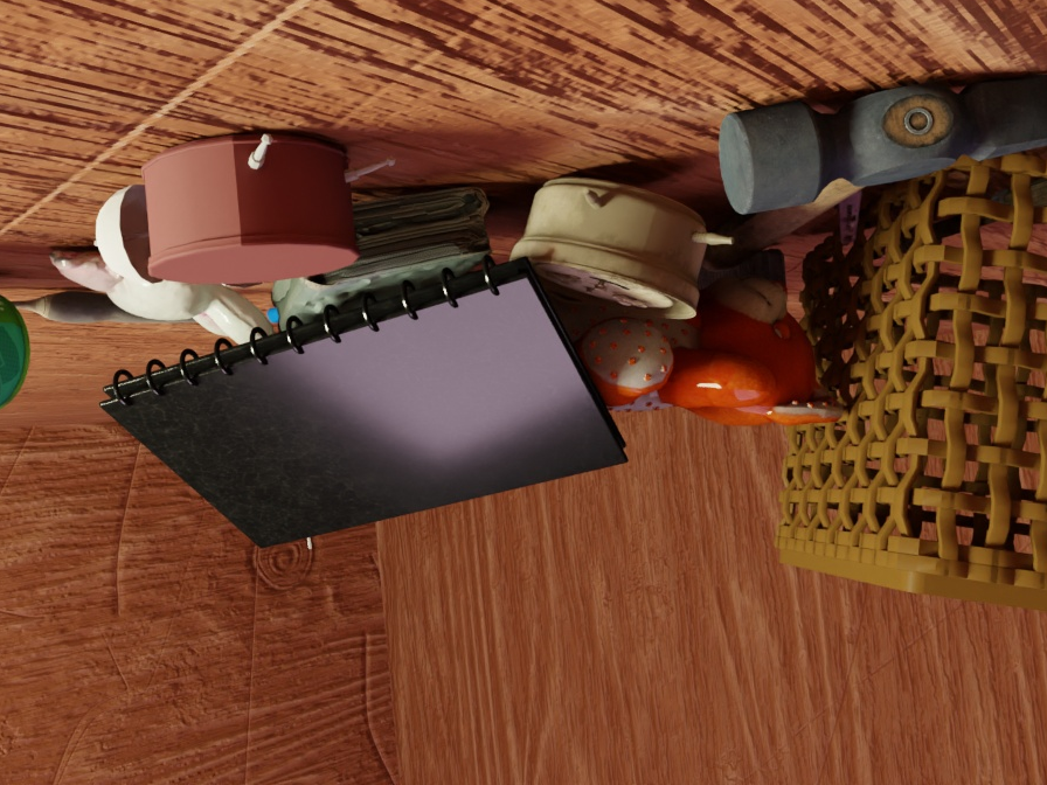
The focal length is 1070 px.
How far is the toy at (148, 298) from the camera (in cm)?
58.9
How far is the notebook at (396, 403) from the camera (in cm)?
56.2
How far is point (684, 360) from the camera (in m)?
0.58
